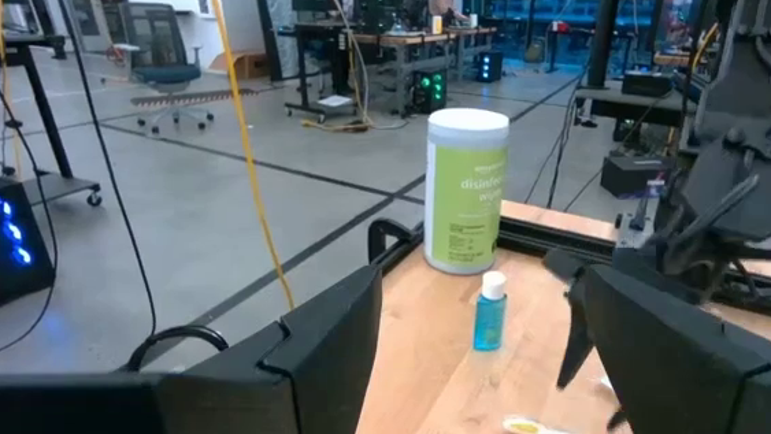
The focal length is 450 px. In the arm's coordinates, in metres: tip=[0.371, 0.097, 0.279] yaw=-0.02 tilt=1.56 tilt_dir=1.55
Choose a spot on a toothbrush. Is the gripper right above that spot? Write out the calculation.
Toothbrush: at (514, 423)
Where the gripper would land: below the image
Offset right in the image ≈ 0.065 m
Offset up in the image ≈ 0.207 m
Image right, in the arm's axes = (cos(yaw), sin(yaw)) = (cos(-0.02), sin(-0.02)) = (1.000, -0.020)
Image up, in the arm's axes = (-sin(yaw), cos(yaw)) = (0.020, 1.000)
Move = offset right * image right + offset up * image up = 0.065 * (1.000, -0.020) + 0.207 * (0.020, 1.000) = (0.069, 0.206) m
New position = tip + move = (0.371, 0.097) + (0.069, 0.206) = (0.440, 0.303) m
Distance to move = sqrt(0.069^2 + 0.206^2) = 0.217 m
Lined up (within 0.02 m)? 0.217 >= 0.02, so no
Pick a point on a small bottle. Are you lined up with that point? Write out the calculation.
Small bottle: at (493, 296)
Where the gripper would land: below the image
Offset right in the image ≈ 0.050 m
Offset up in the image ≈ 0.295 m
Image right, in the arm's axes = (cos(yaw), sin(yaw)) = (cos(-0.02), sin(-0.02)) = (1.000, -0.020)
Image up, in the arm's axes = (-sin(yaw), cos(yaw)) = (0.020, 1.000)
Move = offset right * image right + offset up * image up = 0.050 * (1.000, -0.020) + 0.295 * (0.020, 1.000) = (0.056, 0.294) m
New position = tip + move = (0.371, 0.097) + (0.056, 0.294) = (0.427, 0.391) m
Distance to move = sqrt(0.056^2 + 0.294^2) = 0.299 m
Lined up (within 0.02 m)? 0.299 >= 0.02, so no
